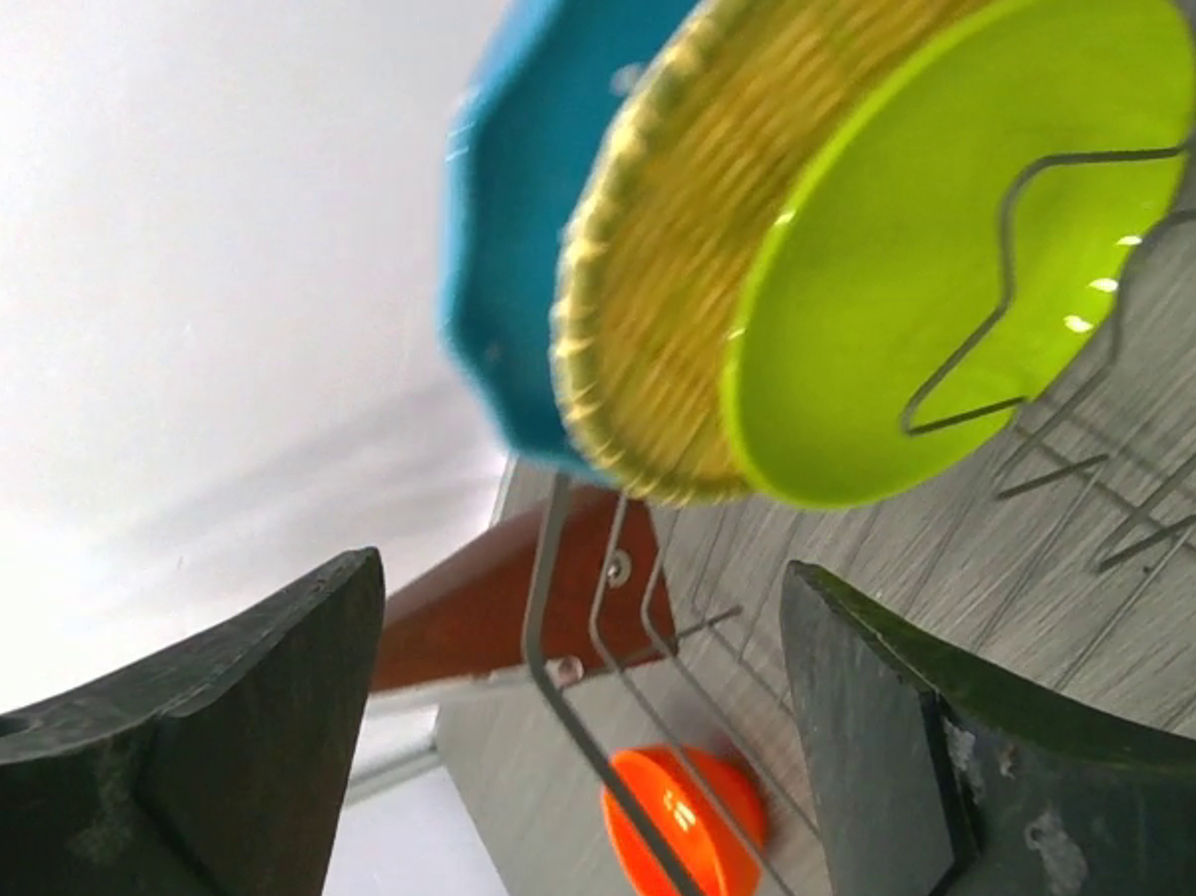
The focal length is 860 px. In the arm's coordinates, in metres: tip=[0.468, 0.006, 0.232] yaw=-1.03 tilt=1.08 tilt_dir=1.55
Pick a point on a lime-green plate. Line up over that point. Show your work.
Lime-green plate: pixel (1059, 74)
Spot straight below the gripper: (1188, 391)
Gap right in the image: about -0.011 m
Gap up in the image: about 0.083 m
Image right, in the arm's axes = (cos(yaw), sin(yaw)) = (cos(-1.03), sin(-1.03)) = (0.515, -0.857)
Image up, in the arm's axes = (-sin(yaw), cos(yaw)) = (0.857, 0.515)
Move = gap right * image right + gap up * image up = -0.011 * (0.515, -0.857) + 0.083 * (0.857, 0.515) = (0.065, 0.052) m
New position = tip + move = (0.468, 0.006) + (0.065, 0.052) = (0.533, 0.058) m
Distance to move = sqrt(0.065^2 + 0.052^2) = 0.083 m
Lined up already (within 0.02 m)? 0.083 >= 0.02, so no
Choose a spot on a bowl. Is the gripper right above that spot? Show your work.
Bowl: pixel (720, 863)
Spot straight below the gripper: (1188, 391)
Gap right in the image: about -0.130 m
Gap up in the image: about -0.277 m
Image right, in the arm's axes = (cos(yaw), sin(yaw)) = (cos(-1.03), sin(-1.03)) = (0.515, -0.857)
Image up, in the arm's axes = (-sin(yaw), cos(yaw)) = (0.857, 0.515)
Move = gap right * image right + gap up * image up = -0.130 * (0.515, -0.857) + (-0.277) * (0.857, 0.515) = (-0.304, -0.031) m
New position = tip + move = (0.468, 0.006) + (-0.304, -0.031) = (0.164, -0.025) m
Distance to move = sqrt((-0.304)^2 + (-0.031)^2) = 0.306 m
Lined up (within 0.02 m)? 0.306 >= 0.02, so no
